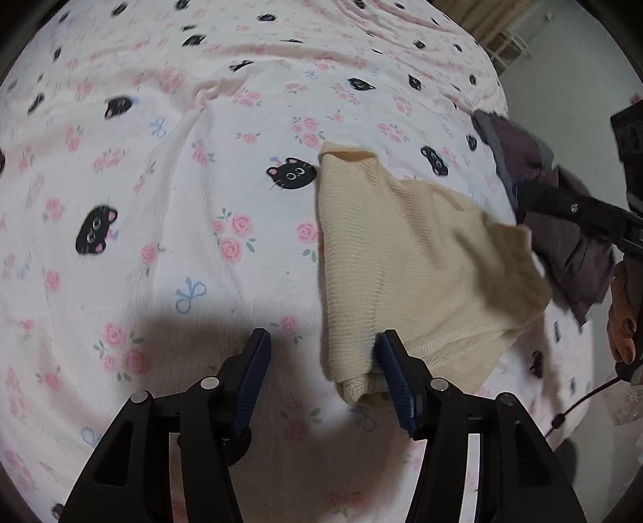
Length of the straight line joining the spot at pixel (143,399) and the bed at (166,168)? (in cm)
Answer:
The actual distance between the spot at pixel (143,399) and the bed at (166,168) is close to 11.8 centimetres.
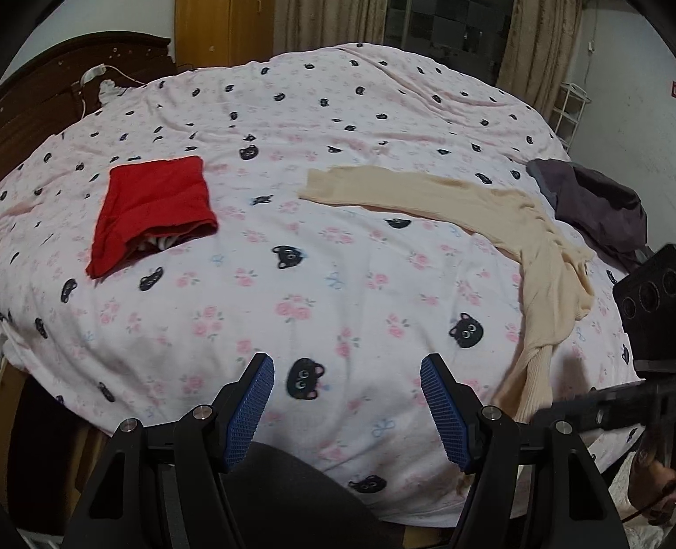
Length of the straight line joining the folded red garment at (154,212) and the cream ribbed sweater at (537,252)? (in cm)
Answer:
The actual distance between the folded red garment at (154,212) and the cream ribbed sweater at (537,252) is close to 46.0 centimetres.
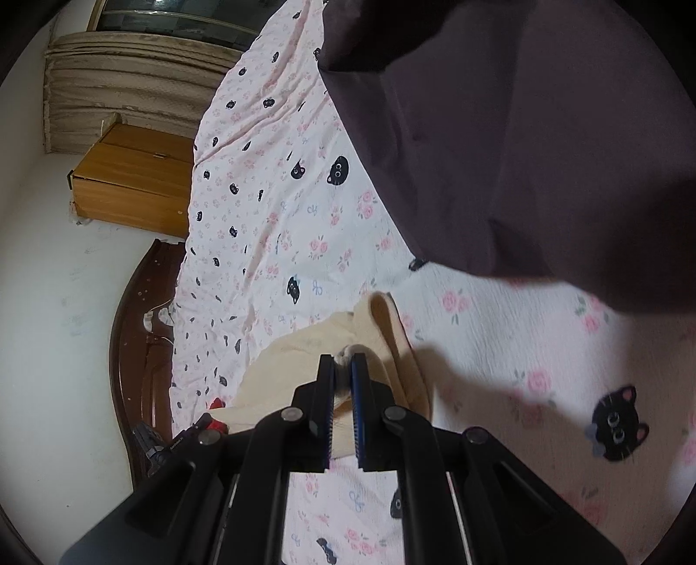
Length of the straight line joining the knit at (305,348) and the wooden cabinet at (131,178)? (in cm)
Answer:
The actual distance between the knit at (305,348) and the wooden cabinet at (131,178) is close to 182.6 centimetres.
